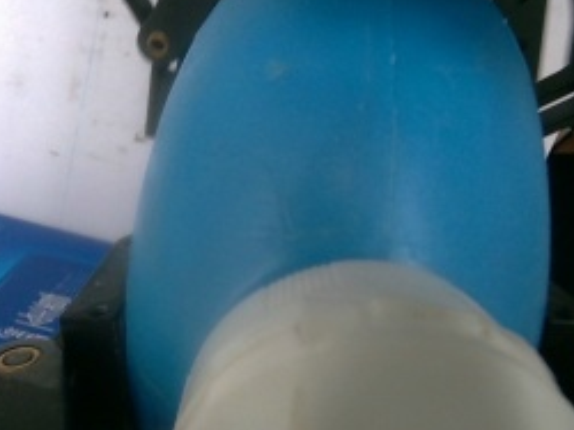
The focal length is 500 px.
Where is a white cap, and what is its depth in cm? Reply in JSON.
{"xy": [386, 403], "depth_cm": 5.5}
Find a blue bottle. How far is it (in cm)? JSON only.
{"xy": [340, 141], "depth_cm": 7.7}
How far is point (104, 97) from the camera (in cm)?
31.8
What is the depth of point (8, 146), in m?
0.330
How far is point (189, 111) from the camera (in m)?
0.087
